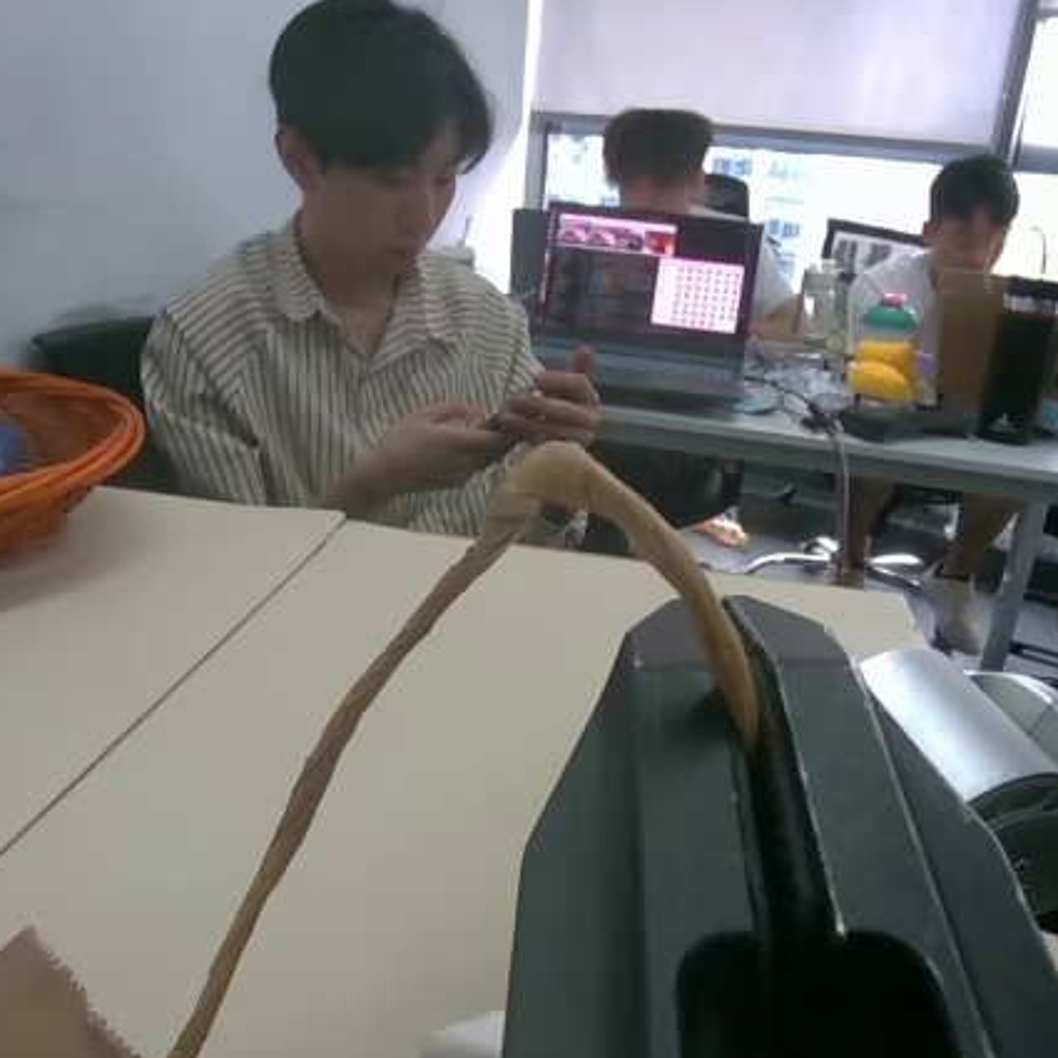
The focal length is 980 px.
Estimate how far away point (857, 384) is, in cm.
138.4
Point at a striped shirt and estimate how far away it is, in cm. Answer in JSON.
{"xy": [265, 397], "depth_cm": 94.2}
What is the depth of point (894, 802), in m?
0.066
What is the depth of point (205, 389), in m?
0.921
